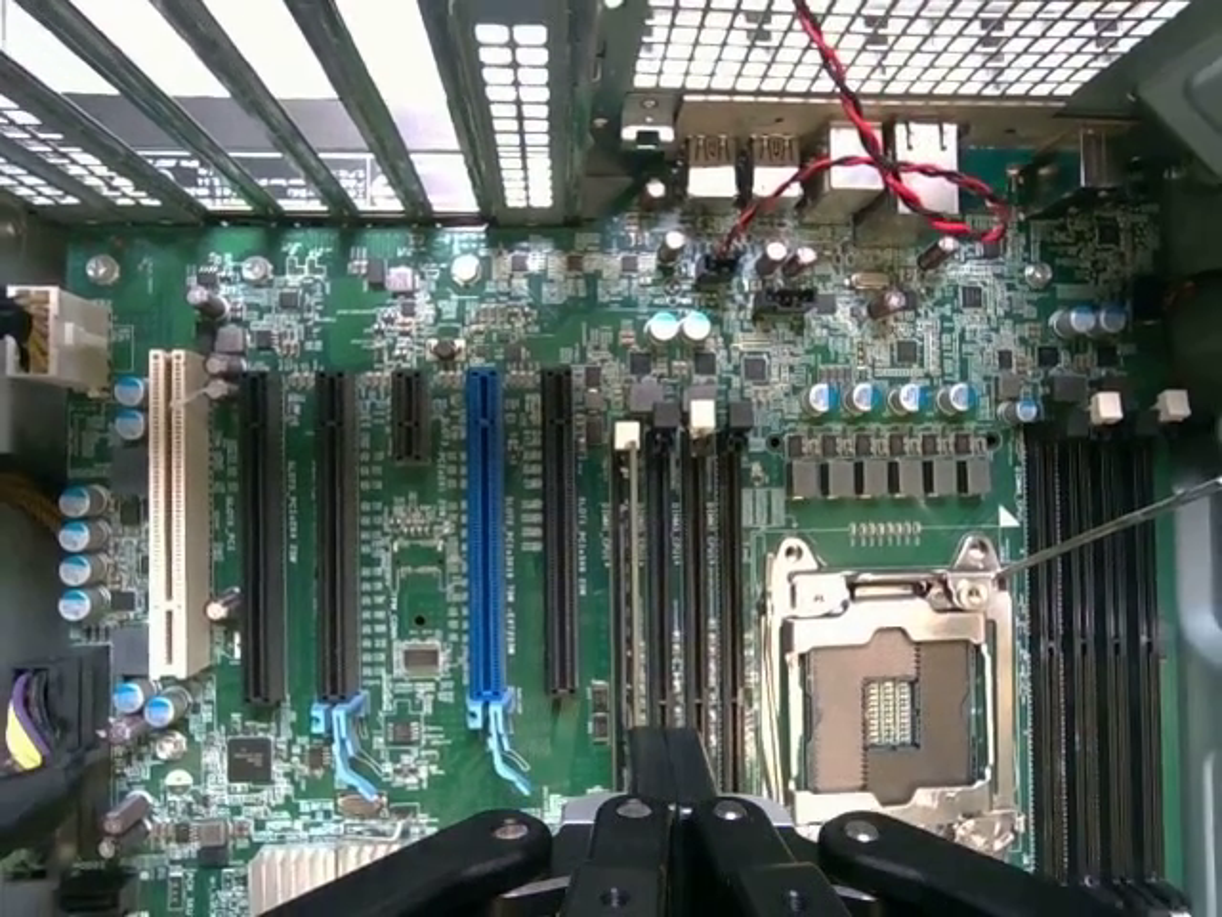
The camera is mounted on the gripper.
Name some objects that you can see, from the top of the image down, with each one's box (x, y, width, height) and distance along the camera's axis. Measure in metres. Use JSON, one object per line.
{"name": "green computer motherboard", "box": [67, 206, 1096, 709], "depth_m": 0.222}
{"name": "silver cylindrical capacitor", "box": [781, 246, 36, 33], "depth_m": 0.209}
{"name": "white plastic connector", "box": [4, 285, 107, 107], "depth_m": 0.189}
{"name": "silver cylindrical capacitor", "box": [187, 285, 44, 36], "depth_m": 0.201}
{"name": "white PCI slot", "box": [149, 350, 63, 330], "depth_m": 0.194}
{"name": "black RAM slot", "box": [540, 367, 39, 330], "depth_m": 0.208}
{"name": "blue PCIe slot", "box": [466, 367, 63, 426], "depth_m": 0.202}
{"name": "black PCIe slot", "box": [315, 371, 46, 330], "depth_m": 0.201}
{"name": "black RAM slot", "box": [391, 371, 41, 93], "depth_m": 0.204}
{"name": "black RAM slot", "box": [237, 373, 49, 332], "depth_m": 0.201}
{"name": "silver cylindrical capacitor", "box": [936, 382, 36, 34], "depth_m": 0.215}
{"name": "black PCIe slot", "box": [716, 432, 31, 361], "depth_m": 0.206}
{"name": "silver cylindrical capacitor", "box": [57, 483, 54, 37], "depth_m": 0.199}
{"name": "silver cylindrical capacitor", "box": [57, 520, 54, 34], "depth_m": 0.197}
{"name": "silver cylindrical capacitor", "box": [59, 554, 52, 32], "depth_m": 0.198}
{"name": "silver cylindrical capacitor", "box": [57, 586, 54, 37], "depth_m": 0.197}
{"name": "silver cylindrical capacitor", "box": [204, 586, 38, 37], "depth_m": 0.200}
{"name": "silver cylindrical capacitor", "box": [143, 686, 50, 44], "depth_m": 0.199}
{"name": "silver cylindrical capacitor", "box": [101, 791, 52, 46], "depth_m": 0.200}

